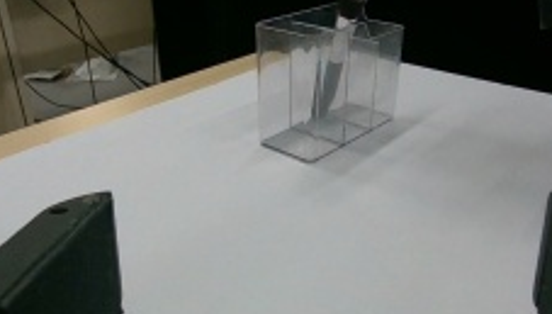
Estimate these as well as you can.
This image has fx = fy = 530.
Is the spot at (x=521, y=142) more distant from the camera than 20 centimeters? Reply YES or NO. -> YES
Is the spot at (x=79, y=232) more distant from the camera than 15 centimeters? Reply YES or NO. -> NO
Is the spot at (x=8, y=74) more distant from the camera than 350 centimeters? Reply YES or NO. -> NO
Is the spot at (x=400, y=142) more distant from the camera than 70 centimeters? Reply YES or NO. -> NO
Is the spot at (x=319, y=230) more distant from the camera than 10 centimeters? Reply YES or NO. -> YES
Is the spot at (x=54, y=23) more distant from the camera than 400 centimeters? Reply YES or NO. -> NO
